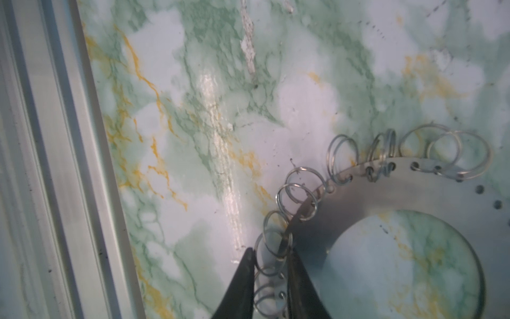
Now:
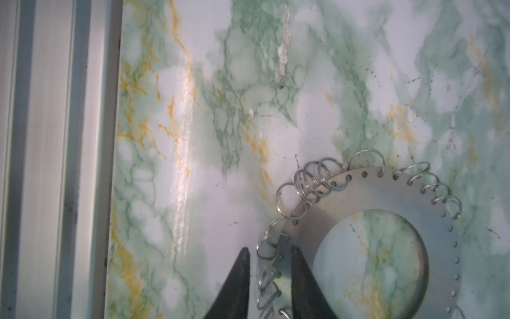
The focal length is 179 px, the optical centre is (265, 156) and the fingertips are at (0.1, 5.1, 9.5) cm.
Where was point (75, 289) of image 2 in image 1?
out of view
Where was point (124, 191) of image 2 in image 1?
[138, 235]
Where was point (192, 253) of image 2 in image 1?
[209, 283]
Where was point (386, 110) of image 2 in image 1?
[400, 66]
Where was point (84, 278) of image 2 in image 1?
[129, 314]
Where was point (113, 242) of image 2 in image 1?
[142, 282]
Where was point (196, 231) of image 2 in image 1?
[207, 260]
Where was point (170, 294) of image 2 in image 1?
out of view
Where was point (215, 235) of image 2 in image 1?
[226, 262]
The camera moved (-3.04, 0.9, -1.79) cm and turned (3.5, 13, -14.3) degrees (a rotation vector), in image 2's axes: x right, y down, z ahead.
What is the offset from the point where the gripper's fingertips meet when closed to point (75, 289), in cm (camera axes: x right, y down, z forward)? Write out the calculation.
Match in image 1: out of view, so can't triangulate
Estimated depth ≈ 10.6 cm
Right of the camera ≈ -11.3 cm
Down from the camera ≈ 7.3 cm
Offset = (right, down, depth) − fingertips = (-11.3, 7.3, 10.6) − (0.1, 5.1, 9.5) = (-11.4, 2.2, 1.1) cm
If I closed now, would that point be between the fingertips? no
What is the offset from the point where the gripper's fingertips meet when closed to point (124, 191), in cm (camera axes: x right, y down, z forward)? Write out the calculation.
Match in image 1: (138, 235)
Lens distortion: small
Corrected for the turn = (138, 235) rotated by (-3.5, -13, 14.3) degrees = (35, 220)
Parallax in x = 35 − 124 = -89 px
Pixels from centre = 35 − 265 = -230 px
Depth = (focal length × move right − pixels from centre × move ahead) ÷ parallax = (179 × (-3.04) − (-230) × (-1.79)) ÷ (-89) = (-544.16 − 411.7) ÷ (-89) = -955.86 ÷ (-89) = 10.7 cm
Right of the camera = (x − centre x) × depth ÷ focal length = (124 − 265) × 10.7 ÷ 179 = -8.4 cm
Down from the camera = (y − centre y) × depth ÷ focal length = (191 − 156) × 10.7 ÷ 179 = 2.1 cm
Offset = (right, down, depth) − fingertips = (-8.4, 2.1, 10.7) − (0.1, 5.1, 9.5) = (-8.5, -3.0, 1.2) cm
If I closed now, would that point be between the fingertips? no
